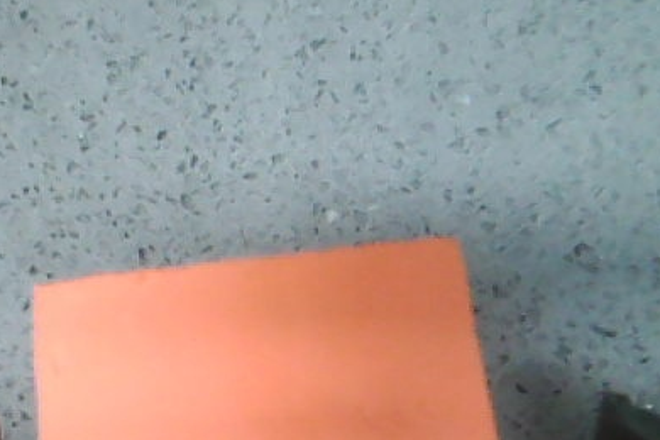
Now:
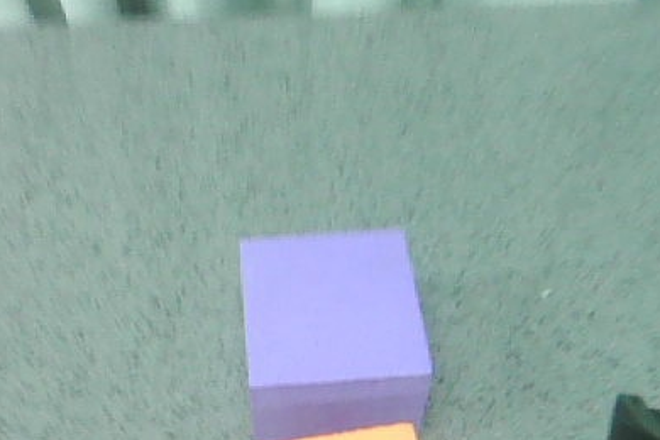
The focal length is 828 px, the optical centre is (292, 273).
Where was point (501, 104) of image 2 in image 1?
out of view
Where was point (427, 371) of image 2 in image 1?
out of view
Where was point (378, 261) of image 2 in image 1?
out of view
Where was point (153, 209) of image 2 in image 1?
out of view
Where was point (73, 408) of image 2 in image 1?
out of view
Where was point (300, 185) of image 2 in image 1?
out of view
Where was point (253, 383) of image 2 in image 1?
out of view
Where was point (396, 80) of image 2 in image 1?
out of view
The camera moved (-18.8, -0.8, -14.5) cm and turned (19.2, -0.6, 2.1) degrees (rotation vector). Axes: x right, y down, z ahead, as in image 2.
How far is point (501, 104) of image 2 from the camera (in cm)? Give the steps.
Same point in image 1: out of view, so can't triangulate
Depth by eye ≈ 43.1 cm
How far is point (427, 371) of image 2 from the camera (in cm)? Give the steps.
Same point in image 1: out of view, so can't triangulate
Depth by eye ≈ 26.7 cm
